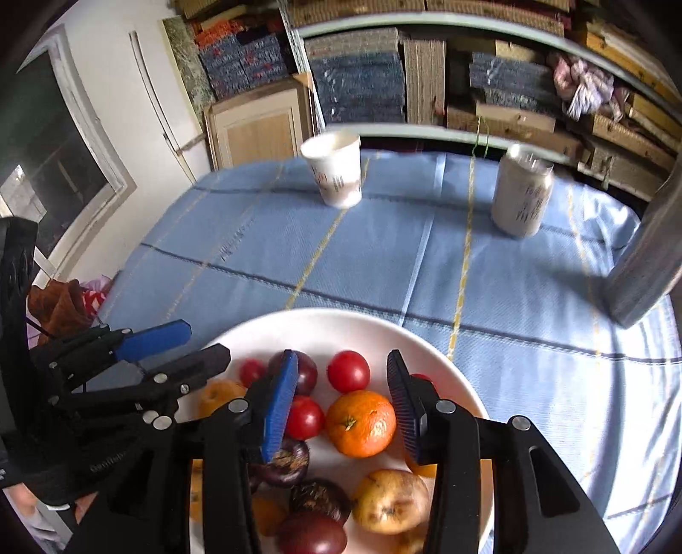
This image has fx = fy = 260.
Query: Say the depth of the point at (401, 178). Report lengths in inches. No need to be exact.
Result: 13 in.
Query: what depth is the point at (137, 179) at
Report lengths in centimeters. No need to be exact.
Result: 89 cm.
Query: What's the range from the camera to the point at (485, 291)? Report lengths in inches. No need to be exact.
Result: 9 in.
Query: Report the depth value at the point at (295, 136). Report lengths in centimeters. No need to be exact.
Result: 100 cm.
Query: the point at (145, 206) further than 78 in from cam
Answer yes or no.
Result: No.
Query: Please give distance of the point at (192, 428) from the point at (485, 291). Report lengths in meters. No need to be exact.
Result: 0.24 m.
